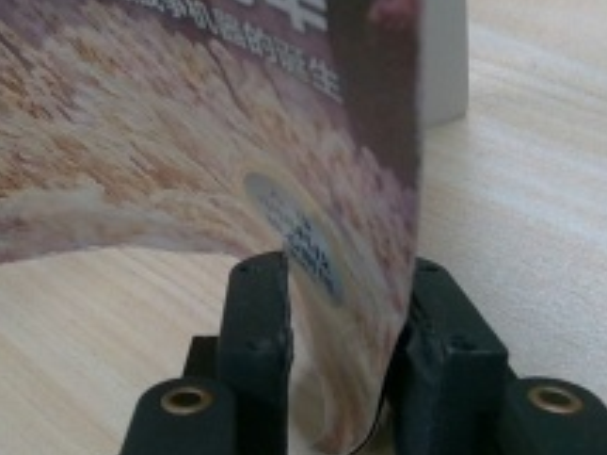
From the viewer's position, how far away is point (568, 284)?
0.384ft

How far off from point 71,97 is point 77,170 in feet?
0.067

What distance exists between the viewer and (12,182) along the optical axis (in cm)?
11.5

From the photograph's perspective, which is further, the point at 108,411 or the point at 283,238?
the point at 108,411

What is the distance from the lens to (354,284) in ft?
0.257

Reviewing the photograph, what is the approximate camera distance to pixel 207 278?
129 mm

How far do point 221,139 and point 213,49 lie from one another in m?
0.017

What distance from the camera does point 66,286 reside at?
0.143 m

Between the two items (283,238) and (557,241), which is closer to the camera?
(283,238)

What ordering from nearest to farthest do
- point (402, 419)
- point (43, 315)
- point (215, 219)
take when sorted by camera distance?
point (402, 419), point (215, 219), point (43, 315)

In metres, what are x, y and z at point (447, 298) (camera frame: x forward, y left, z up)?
(0.083, -0.019, -0.010)

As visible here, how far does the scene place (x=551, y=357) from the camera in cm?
11.0

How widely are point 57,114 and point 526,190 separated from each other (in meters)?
0.092

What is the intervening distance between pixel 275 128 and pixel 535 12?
0.368 feet

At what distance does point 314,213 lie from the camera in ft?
0.254

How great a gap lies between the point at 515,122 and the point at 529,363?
5.7 cm

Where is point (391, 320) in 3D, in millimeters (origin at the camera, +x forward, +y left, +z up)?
(75, -11, -11)

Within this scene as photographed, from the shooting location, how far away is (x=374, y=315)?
0.078 meters

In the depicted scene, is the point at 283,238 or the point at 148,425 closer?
the point at 148,425

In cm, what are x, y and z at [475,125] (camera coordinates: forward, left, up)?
(14.3, -3.9, 2.3)

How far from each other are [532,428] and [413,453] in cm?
2.0

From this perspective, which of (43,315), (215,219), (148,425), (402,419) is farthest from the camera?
(43,315)

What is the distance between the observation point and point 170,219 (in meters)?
0.123
